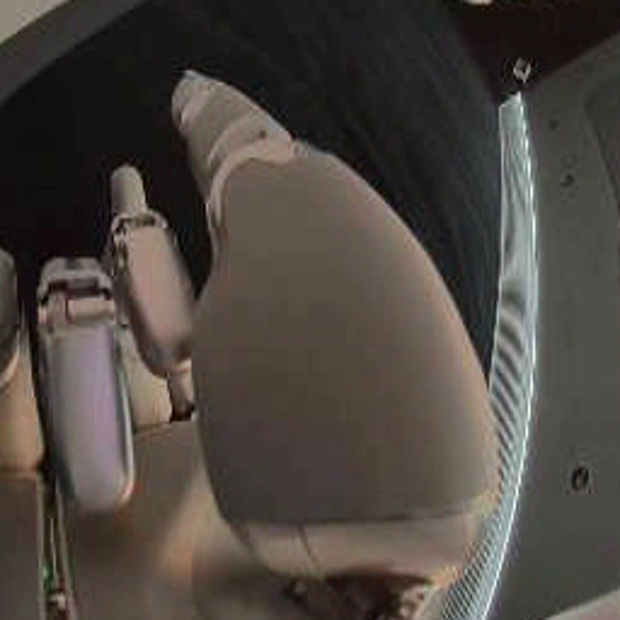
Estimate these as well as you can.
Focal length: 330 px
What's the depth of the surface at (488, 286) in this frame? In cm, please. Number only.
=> 153.1
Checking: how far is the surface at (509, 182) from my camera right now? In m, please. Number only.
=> 1.974
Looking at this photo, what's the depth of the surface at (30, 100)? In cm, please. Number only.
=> 19.2
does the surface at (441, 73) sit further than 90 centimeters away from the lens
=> yes
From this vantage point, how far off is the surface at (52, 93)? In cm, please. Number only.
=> 20.9
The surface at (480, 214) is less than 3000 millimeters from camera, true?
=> yes
